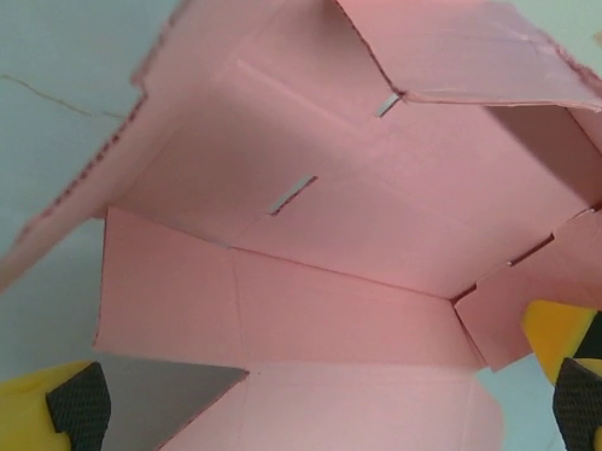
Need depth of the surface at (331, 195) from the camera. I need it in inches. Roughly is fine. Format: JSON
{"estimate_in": 6}

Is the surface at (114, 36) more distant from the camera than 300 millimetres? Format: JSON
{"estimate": false}

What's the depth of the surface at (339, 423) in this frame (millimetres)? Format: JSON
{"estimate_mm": 156}

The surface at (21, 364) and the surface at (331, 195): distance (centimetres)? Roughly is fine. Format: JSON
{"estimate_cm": 11}

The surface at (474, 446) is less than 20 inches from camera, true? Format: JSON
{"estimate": true}

